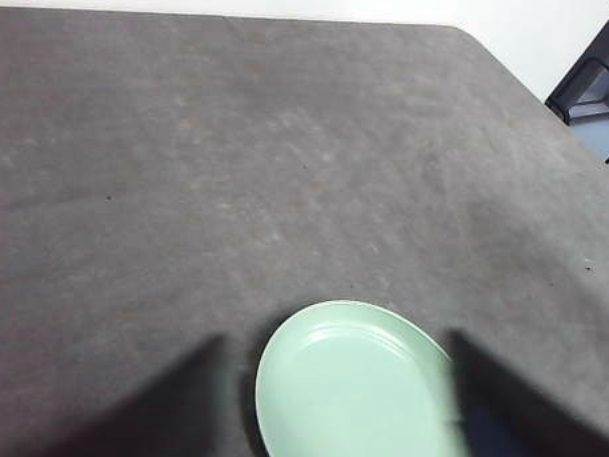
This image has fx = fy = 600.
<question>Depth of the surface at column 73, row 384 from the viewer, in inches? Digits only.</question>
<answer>16.9</answer>
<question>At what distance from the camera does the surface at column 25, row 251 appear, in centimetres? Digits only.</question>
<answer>48.2</answer>
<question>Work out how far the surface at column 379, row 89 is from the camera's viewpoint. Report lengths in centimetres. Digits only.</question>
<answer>86.5</answer>
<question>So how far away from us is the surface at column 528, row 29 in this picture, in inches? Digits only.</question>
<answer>49.0</answer>
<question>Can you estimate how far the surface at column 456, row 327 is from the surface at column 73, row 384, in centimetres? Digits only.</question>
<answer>35.8</answer>
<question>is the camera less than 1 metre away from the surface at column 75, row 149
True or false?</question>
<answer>true</answer>
